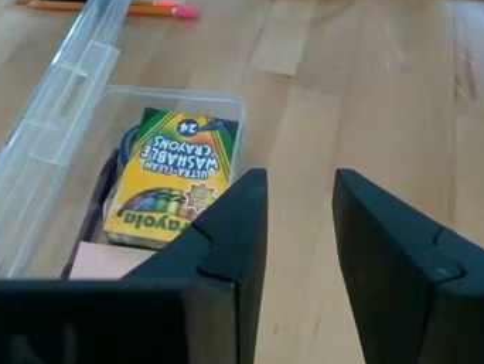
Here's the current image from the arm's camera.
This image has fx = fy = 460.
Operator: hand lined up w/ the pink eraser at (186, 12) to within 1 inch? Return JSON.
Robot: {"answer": false}
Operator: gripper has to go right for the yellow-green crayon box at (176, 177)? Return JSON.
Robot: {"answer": false}
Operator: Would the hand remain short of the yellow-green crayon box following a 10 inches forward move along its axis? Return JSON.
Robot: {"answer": false}
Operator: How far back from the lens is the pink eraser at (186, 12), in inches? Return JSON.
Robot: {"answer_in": 19.0}
